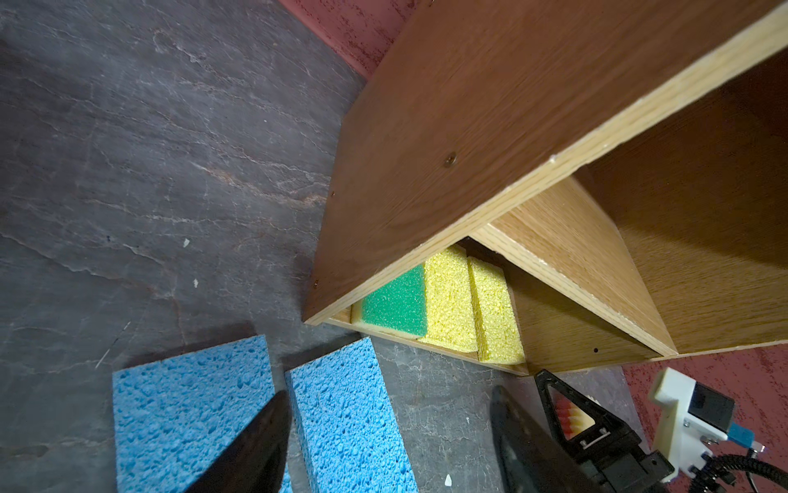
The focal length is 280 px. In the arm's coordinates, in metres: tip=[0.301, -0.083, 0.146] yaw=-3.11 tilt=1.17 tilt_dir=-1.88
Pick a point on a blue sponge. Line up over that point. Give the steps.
Blue sponge: pixel (349, 430)
Where the gripper would land: (260, 425)
Gap right in the picture ≈ 0.059 m
Gap up in the picture ≈ -0.003 m
Picture right, in the arm's axes = (cos(yaw), sin(yaw)) = (cos(-3.11), sin(-3.11)) = (-1.000, -0.032)
Picture up, in the arm's axes = (-sin(yaw), cos(yaw)) = (0.032, -1.000)
Move = gap right · picture right + gap up · picture up = 0.059 · (-1.000, -0.032) + (-0.003) · (0.032, -1.000) = (-0.059, 0.001) m
Target = tip + move = (0.301, -0.083) + (-0.059, 0.001) = (0.242, -0.082) m
Distance to move = √((-0.059)² + 0.001²) = 0.059 m
Lined up before moving (within 0.02 m)? 0.059 ≥ 0.02, so no
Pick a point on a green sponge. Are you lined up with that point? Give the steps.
Green sponge: pixel (392, 312)
Where the gripper would land: (260, 425)
Gap right in the picture ≈ 0.078 m
Gap up in the picture ≈ 0.078 m
Picture right, in the arm's axes = (cos(yaw), sin(yaw)) = (cos(-3.11), sin(-3.11)) = (-1.000, -0.032)
Picture up, in the arm's axes = (-sin(yaw), cos(yaw)) = (0.032, -1.000)
Move = gap right · picture right + gap up · picture up = 0.078 · (-1.000, -0.032) + 0.078 · (0.032, -1.000) = (-0.076, -0.080) m
Target = tip + move = (0.301, -0.083) + (-0.076, -0.080) = (0.225, -0.163) m
Distance to move = √((-0.076)² + (-0.080)²) = 0.110 m
Lined up (within 0.02 m)? 0.110 ≥ 0.02, so no
